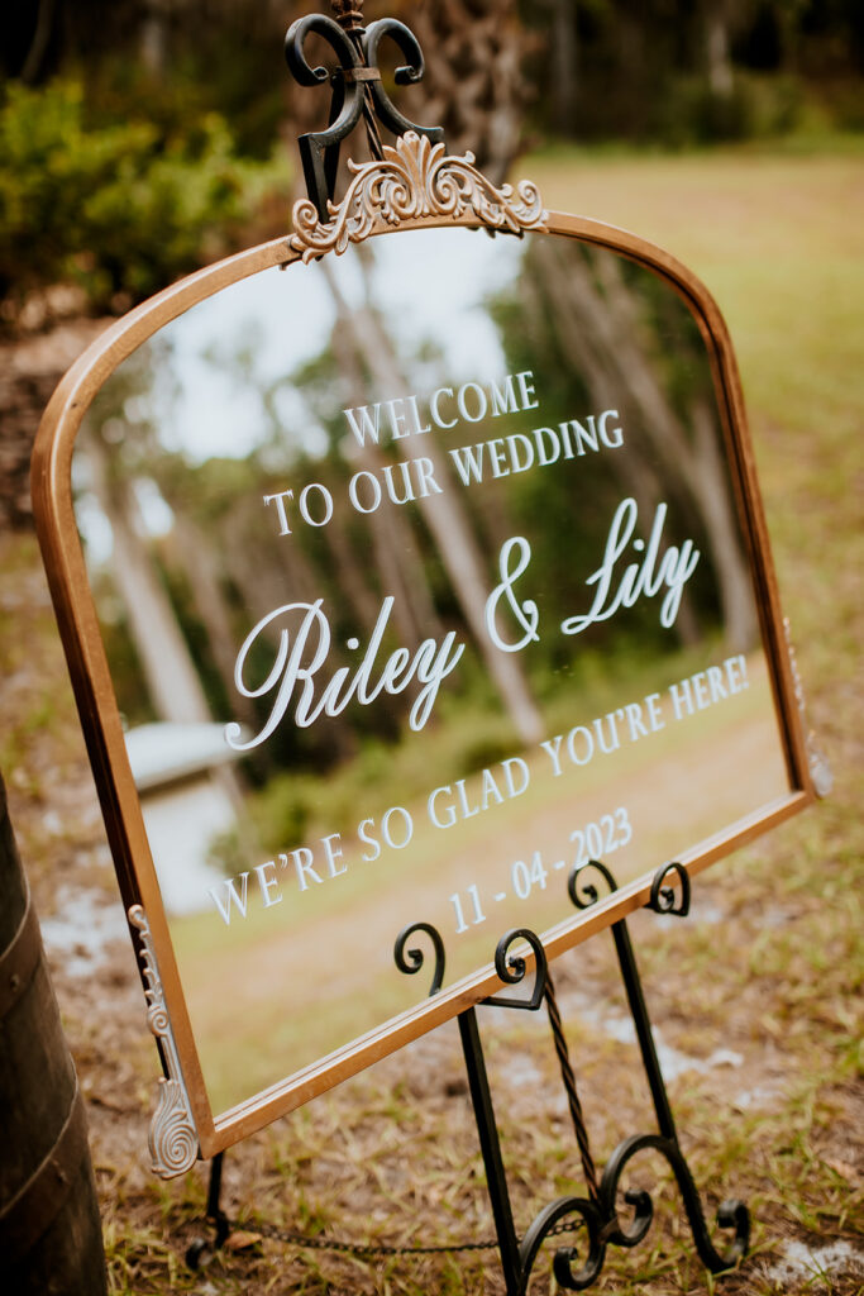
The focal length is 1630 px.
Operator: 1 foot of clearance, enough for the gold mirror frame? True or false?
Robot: False
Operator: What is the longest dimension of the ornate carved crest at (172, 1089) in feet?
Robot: Around 0.7 feet
